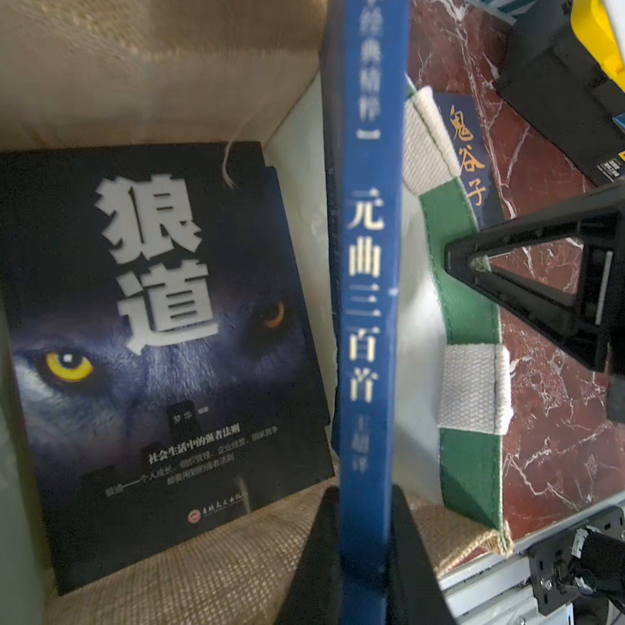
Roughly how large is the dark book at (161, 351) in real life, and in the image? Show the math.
Actual span: about 20.6 cm
Edges: (117, 147), (200, 532)
Span in the image = sqrt((200 - 117)^2 + (532 - 147)^2) = 394 px
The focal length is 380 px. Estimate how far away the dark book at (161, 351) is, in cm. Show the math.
Depth = focal length * actual span / span in the image = 380 * 20.6 / 394 = 19.9 cm
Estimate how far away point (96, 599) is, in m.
0.174
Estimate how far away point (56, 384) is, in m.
0.190
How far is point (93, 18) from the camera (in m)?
0.136
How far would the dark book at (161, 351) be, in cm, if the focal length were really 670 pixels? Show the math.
Depth = focal length * actual span / span in the image = 670 * 20.6 / 394 = 35.0 cm
